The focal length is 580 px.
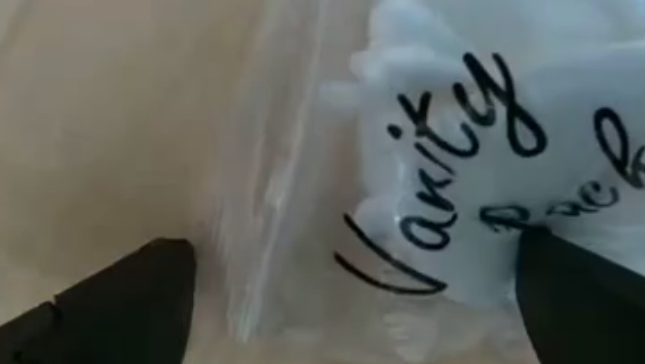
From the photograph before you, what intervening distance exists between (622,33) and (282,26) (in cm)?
5.4

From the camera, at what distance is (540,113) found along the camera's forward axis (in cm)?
8.9

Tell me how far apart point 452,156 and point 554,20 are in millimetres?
25

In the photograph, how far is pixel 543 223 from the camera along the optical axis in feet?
0.326

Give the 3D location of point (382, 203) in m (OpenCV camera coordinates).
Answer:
(0.010, 0.003, 0.099)

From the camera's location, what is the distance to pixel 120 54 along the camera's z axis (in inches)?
3.95

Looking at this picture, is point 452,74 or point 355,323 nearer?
point 452,74

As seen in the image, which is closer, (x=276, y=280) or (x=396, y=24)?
(x=396, y=24)

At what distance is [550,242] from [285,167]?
0.156ft

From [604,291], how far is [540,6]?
42 mm

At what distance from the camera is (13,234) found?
0.104m

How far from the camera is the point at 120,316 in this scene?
0.241 ft

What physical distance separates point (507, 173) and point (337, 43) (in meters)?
0.037

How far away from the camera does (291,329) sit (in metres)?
0.113

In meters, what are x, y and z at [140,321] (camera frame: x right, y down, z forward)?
(-0.025, 0.019, 0.079)

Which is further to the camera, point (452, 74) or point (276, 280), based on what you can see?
point (276, 280)

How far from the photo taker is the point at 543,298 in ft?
0.320

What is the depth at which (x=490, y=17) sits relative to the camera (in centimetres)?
8.7

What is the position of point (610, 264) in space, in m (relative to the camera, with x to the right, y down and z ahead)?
(0.044, 0.012, 0.091)

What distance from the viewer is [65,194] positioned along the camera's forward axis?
0.104m
